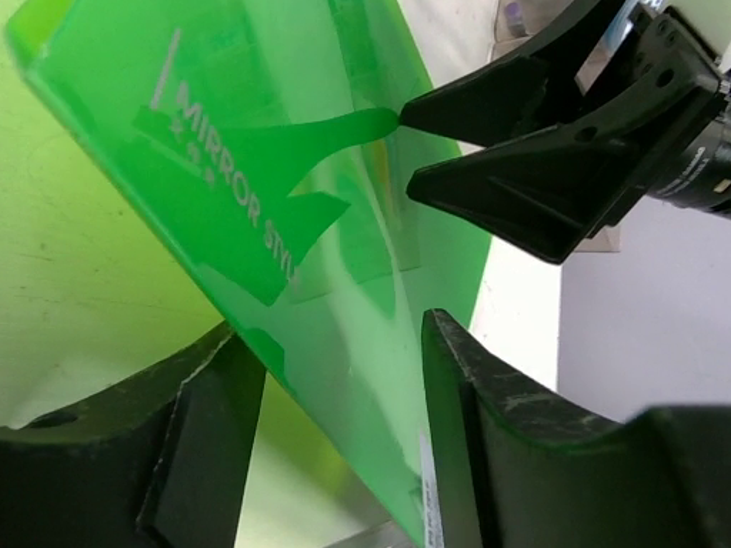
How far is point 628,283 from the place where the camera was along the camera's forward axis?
25.38 inches

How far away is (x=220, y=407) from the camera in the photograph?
10.6 centimetres

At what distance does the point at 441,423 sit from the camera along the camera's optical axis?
0.369 ft

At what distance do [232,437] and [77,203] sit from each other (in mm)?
79

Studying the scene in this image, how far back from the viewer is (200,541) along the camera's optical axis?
95mm

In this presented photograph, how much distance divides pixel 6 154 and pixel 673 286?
65.2 cm

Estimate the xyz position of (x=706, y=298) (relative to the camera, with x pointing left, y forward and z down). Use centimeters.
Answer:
(-36.9, 60.4, 2.7)

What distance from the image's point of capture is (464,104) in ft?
0.926

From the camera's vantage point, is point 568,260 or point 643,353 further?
point 568,260

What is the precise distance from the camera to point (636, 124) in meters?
0.201

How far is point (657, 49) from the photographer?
221 millimetres

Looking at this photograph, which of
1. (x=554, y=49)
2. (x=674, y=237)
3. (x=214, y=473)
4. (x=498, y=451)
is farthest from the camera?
(x=674, y=237)

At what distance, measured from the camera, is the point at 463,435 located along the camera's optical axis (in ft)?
0.285

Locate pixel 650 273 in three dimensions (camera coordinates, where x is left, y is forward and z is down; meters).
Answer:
(-0.324, 0.635, -0.001)

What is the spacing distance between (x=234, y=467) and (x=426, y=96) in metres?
0.215

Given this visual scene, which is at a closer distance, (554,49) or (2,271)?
(2,271)

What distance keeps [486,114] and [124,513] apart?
0.262m
